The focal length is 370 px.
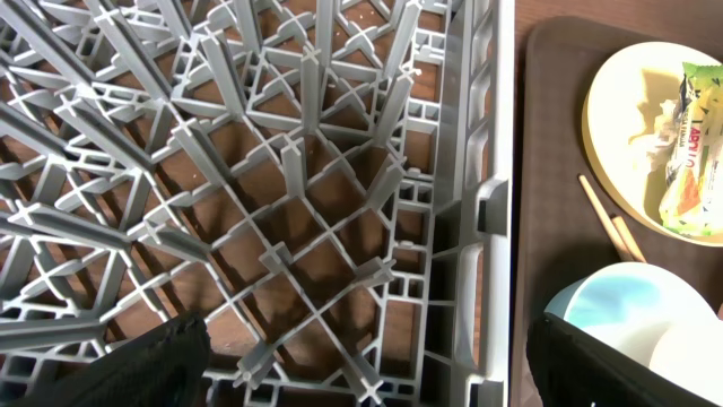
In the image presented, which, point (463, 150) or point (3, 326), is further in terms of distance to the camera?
point (463, 150)

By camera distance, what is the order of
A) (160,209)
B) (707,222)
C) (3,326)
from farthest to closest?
(707,222) > (160,209) > (3,326)

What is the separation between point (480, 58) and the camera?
243 mm

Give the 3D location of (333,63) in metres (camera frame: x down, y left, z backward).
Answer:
(-0.108, 0.024, -0.283)

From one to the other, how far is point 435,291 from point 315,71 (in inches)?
6.27

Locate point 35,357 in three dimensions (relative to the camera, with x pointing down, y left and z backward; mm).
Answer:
(88, 188, -208)

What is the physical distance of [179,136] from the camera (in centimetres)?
17.8

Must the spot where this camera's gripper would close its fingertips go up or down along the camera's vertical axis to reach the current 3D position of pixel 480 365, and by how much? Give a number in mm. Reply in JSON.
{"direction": "down", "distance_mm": 41}

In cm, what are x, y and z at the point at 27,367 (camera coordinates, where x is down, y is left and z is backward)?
(9.4, 19.4, -21.0)

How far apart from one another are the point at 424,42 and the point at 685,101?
0.210 meters

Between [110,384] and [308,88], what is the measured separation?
184 mm

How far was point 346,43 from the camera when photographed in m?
0.284

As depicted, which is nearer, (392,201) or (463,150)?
(463,150)

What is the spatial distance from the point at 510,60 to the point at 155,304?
0.842 ft

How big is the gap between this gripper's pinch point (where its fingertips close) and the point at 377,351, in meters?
0.149

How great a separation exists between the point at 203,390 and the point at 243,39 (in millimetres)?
238

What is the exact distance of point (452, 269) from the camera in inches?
8.87

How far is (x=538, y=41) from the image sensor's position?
0.335 m

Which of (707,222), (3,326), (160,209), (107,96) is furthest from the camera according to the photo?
(707,222)

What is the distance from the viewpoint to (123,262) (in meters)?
0.233

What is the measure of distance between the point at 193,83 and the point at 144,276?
0.457ft

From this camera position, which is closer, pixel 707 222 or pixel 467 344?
pixel 467 344

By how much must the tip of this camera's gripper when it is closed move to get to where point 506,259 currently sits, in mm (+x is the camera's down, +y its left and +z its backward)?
(-8, -68, -78)

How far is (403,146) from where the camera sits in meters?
0.274

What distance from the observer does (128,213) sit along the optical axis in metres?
0.235

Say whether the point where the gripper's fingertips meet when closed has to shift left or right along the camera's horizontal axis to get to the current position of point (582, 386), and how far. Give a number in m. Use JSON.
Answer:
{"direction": "right", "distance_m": 0.045}

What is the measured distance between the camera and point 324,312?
248mm
